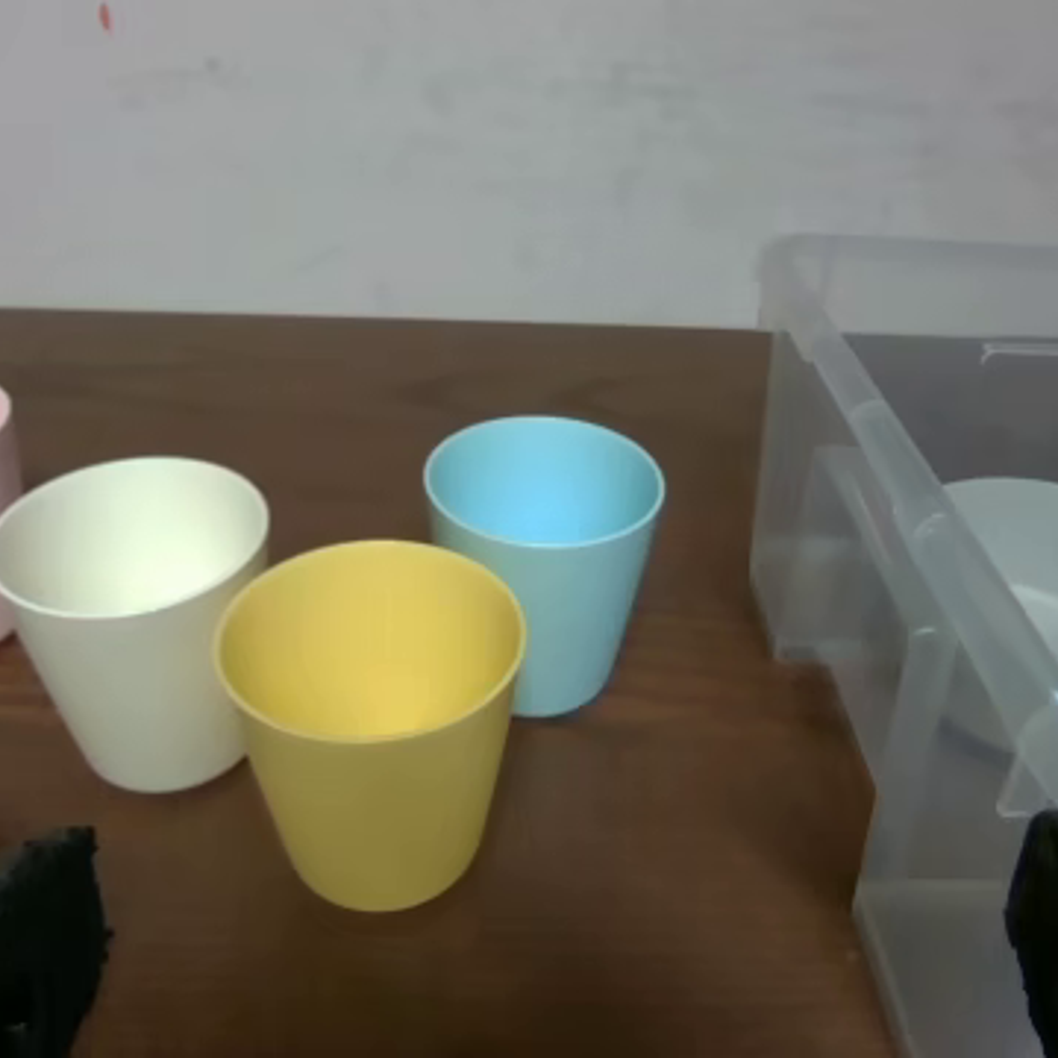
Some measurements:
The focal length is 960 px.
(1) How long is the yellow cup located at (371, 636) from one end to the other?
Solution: 10.0 cm.
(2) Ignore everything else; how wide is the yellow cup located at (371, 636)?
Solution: 6.8 cm.
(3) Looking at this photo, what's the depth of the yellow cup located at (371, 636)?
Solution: 27.9 cm.
